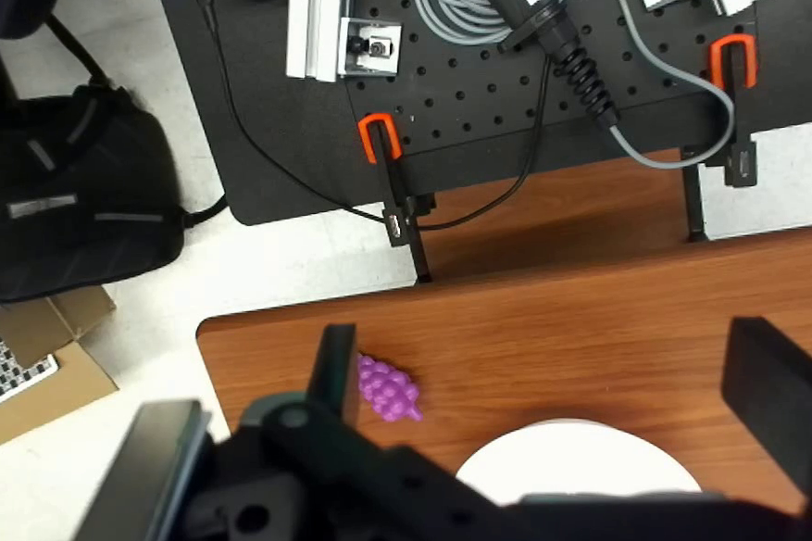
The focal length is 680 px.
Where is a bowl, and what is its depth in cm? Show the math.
Location: (576, 460)
Edges: (463, 465), (666, 452)
Apparent span = √((666 − 463)² + (465 − 452)²) = 203 px
Actual span ≈ 15.2 cm
Depth = focal length × actual span / apparent span = 680 × 15.2 / 203 = 50.9 cm
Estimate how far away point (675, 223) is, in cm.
105.7
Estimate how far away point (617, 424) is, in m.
0.582
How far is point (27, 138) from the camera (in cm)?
115.5
